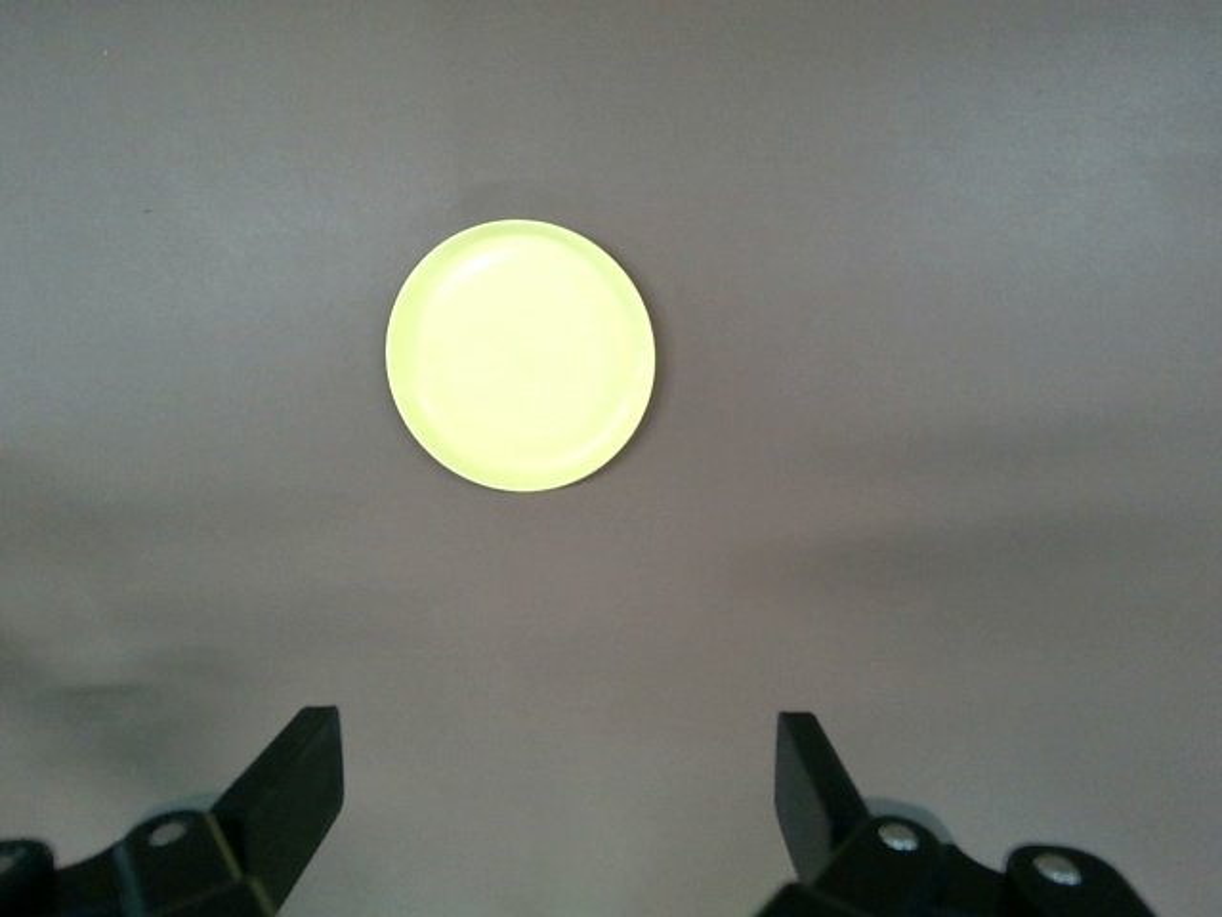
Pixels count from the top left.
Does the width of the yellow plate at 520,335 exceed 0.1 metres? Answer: yes
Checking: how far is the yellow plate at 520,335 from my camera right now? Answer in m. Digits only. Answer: 0.514
